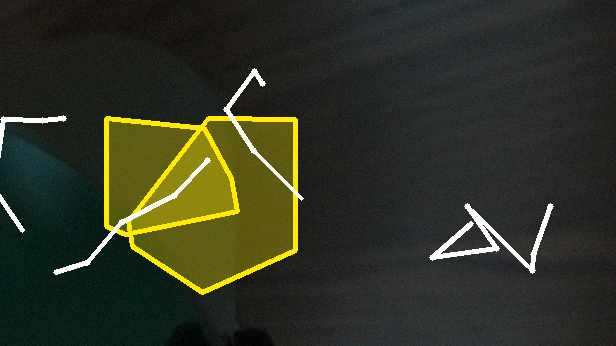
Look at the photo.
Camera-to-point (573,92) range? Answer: approximately 246 mm
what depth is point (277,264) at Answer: approximately 262 mm
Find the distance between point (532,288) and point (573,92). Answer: approximately 71 mm
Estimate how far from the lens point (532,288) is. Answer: approximately 266 mm
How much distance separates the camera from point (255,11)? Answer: approximately 237 mm
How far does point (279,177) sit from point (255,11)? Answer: approximately 59 mm
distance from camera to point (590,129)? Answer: approximately 250 mm
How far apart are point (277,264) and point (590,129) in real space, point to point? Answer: approximately 117 mm
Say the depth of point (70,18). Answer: approximately 236 mm
